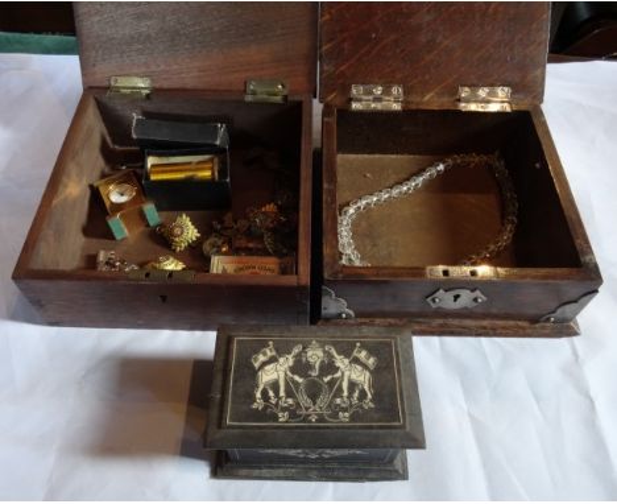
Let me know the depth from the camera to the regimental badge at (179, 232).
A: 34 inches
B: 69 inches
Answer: A: 34 inches
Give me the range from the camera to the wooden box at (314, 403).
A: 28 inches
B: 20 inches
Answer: A: 28 inches
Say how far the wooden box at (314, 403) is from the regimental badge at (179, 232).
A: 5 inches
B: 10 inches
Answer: B: 10 inches
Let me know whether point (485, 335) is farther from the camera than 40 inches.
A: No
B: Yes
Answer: A: No
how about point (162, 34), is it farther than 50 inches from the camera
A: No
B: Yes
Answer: A: No
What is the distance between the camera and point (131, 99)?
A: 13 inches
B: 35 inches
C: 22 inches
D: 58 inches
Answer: B: 35 inches
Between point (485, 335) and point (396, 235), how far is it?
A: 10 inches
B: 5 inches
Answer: B: 5 inches
